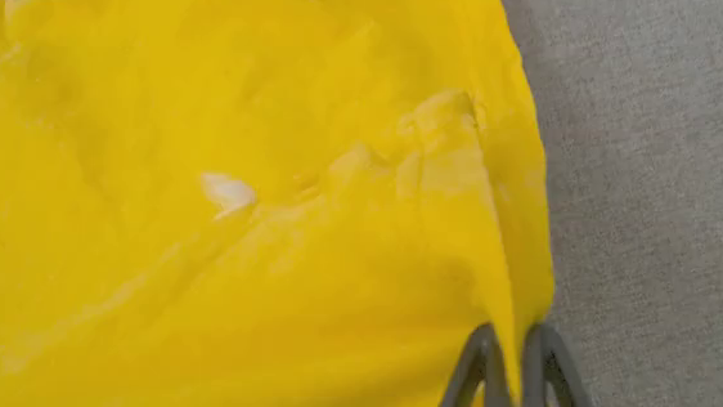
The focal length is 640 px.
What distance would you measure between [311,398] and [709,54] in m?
0.157

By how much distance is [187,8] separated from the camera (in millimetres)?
253

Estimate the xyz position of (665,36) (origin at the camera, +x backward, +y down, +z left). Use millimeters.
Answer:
(-195, -55, -97)

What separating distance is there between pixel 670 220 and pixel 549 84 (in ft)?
0.201

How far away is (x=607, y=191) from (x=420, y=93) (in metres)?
0.067

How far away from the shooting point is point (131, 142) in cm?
25.0

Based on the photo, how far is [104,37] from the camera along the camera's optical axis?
0.275m

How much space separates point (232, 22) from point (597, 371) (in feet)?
0.563

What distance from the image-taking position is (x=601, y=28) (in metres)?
0.205

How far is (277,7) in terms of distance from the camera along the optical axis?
0.240 meters

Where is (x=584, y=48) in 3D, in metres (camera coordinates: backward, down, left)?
(-0.205, -0.052, -0.073)

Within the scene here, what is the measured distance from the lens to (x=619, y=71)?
0.644 feet

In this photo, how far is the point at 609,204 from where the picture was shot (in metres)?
0.181

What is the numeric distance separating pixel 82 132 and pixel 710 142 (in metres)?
0.218

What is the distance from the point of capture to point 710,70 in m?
0.185

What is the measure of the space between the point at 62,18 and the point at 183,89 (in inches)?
3.05

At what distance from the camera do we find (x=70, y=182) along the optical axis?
0.251 metres

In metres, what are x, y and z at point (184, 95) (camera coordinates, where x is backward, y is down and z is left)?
(-0.244, -0.036, 0.059)
